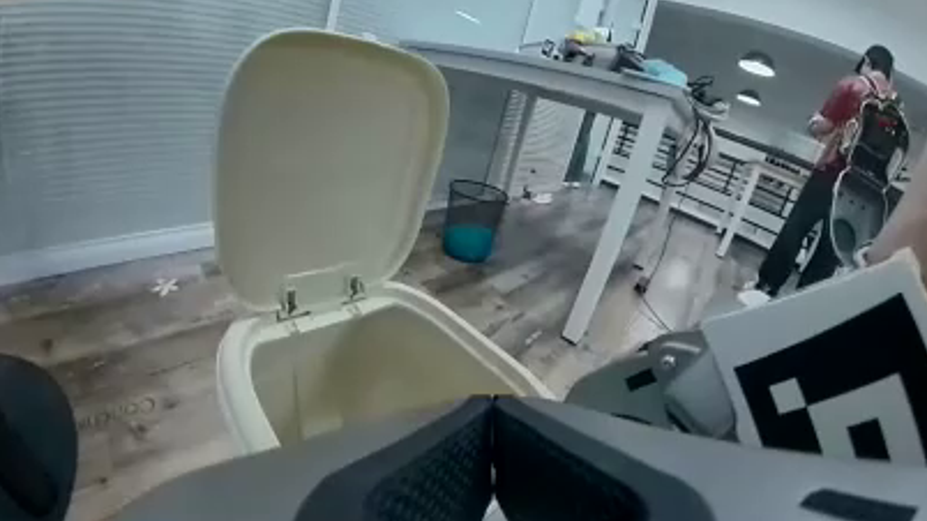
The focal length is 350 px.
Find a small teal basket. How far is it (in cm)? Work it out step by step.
Position in the image: (473, 222)
Edge pixels: (445, 217), (500, 227)
Size in the image = √((500 − 445)² + (227 − 217)²) = 56 px
Physical size ≈ 20.3 cm
Depth = focal length × physical size / size in the image = 350 × 20.3 / 56 = 126.9 cm
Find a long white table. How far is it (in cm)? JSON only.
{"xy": [549, 74], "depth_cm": 89.3}
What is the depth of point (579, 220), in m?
2.048
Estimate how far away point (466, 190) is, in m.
1.408
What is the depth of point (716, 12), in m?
2.653
